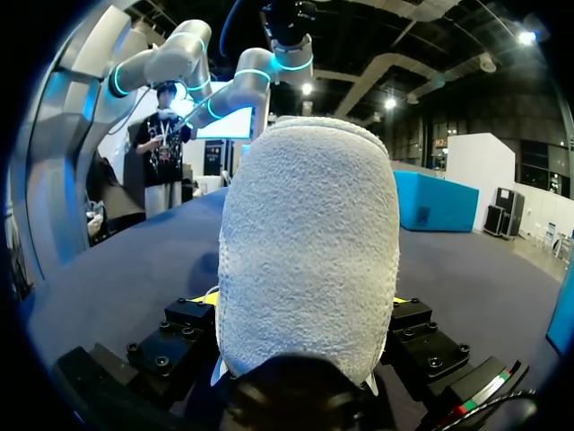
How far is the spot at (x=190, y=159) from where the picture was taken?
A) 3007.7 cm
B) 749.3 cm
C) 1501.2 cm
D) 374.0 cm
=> D) 374.0 cm
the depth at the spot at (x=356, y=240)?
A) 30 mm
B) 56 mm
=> B) 56 mm
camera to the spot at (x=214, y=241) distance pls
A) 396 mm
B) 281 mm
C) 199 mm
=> B) 281 mm
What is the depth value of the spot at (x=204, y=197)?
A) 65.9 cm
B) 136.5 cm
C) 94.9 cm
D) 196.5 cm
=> A) 65.9 cm
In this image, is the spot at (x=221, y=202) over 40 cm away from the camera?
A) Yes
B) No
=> A) Yes
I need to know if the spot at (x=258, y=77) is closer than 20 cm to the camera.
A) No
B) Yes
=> A) No
